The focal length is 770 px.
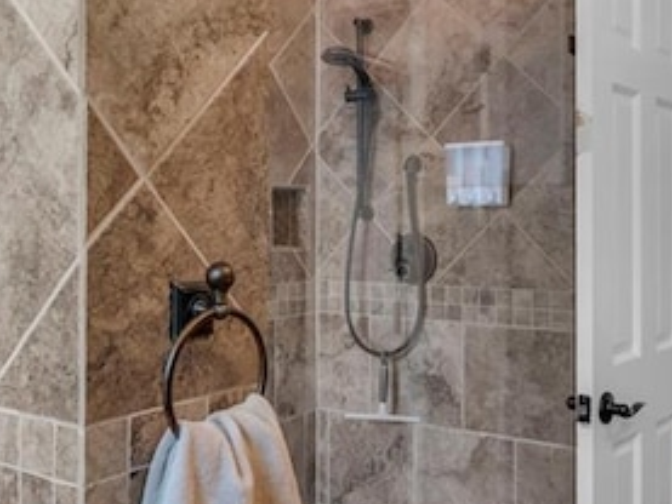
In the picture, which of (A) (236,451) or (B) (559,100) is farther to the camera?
(B) (559,100)

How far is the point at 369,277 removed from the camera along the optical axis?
2.31 m

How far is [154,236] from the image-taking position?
2.68 feet

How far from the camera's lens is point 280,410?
205cm

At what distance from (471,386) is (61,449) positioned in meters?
1.61

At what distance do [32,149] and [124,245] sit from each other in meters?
0.14

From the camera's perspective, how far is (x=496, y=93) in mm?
2166

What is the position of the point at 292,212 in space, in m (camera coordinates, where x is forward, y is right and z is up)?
(2.16, -0.12, 0.11)

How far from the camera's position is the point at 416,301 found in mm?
2295

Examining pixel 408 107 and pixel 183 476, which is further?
pixel 408 107

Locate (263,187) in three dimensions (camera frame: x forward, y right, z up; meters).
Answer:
(0.97, -0.09, 0.08)

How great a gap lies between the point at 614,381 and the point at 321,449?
89 centimetres

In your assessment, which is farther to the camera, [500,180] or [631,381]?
[500,180]

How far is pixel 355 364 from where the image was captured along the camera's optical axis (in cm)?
231

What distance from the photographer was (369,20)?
223cm

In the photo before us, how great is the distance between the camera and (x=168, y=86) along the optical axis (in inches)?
32.6

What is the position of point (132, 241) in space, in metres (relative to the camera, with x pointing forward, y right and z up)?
(0.80, -0.21, 0.01)

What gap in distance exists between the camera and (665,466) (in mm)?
1965

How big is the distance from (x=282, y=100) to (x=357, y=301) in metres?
0.65

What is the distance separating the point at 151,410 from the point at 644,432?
1.42 meters

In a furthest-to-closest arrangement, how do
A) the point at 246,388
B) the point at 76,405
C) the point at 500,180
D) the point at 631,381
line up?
the point at 500,180 → the point at 631,381 → the point at 246,388 → the point at 76,405

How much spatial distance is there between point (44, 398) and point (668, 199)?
5.49 feet

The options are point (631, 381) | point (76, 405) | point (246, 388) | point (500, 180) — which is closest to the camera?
point (76, 405)
